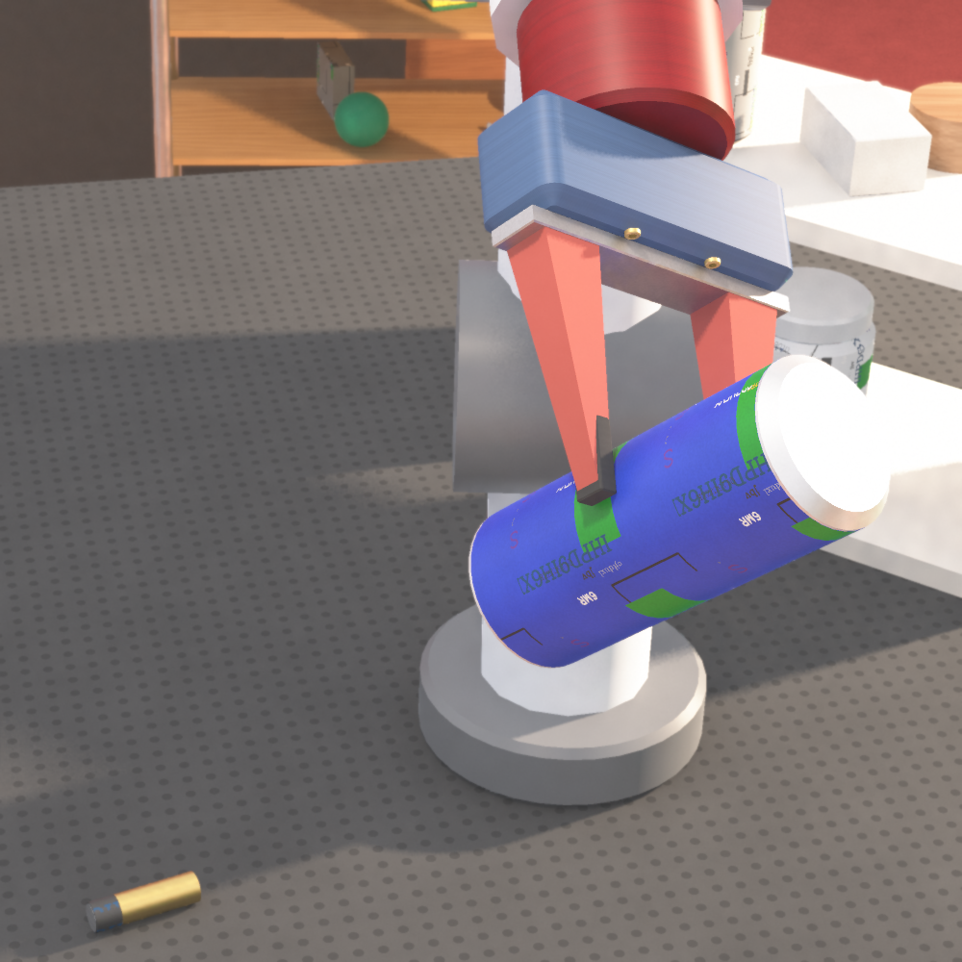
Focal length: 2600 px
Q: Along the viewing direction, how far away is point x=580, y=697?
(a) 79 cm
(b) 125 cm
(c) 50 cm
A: b
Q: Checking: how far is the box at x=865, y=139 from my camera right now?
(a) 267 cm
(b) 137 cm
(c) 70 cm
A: b
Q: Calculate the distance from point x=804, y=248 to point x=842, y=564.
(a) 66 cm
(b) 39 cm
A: b
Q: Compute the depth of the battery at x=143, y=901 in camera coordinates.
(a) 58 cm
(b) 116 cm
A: b
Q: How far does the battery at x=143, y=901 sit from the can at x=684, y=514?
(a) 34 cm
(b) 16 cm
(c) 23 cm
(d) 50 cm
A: d
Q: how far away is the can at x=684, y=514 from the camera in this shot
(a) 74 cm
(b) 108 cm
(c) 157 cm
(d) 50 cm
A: a
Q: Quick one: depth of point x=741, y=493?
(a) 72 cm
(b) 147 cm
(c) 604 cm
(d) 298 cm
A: a
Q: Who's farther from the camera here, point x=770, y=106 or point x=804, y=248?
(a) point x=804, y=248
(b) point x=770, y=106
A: a
